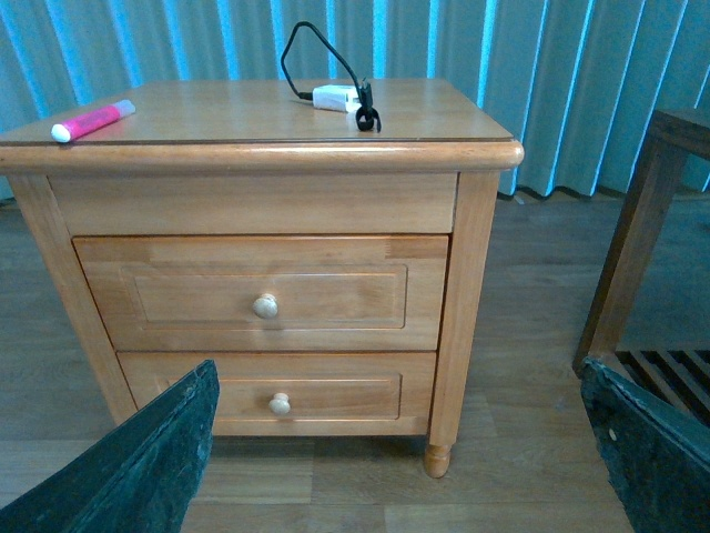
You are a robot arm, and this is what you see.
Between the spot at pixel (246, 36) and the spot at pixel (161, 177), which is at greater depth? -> The spot at pixel (246, 36) is more distant.
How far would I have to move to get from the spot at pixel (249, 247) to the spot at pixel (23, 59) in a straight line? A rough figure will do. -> I get 133 centimetres.
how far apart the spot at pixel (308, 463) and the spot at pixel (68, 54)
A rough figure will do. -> approx 133 centimetres
